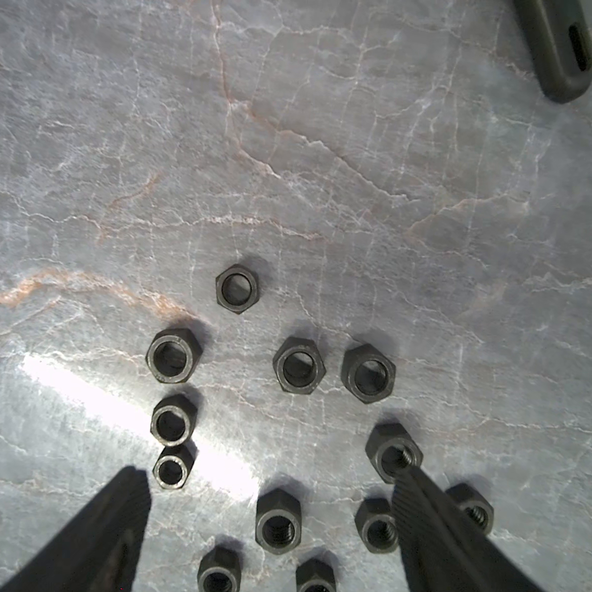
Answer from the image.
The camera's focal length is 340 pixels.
How far is the fingertip position from the nut located at column 367, row 367? Use metres.

Looks like 0.093m.

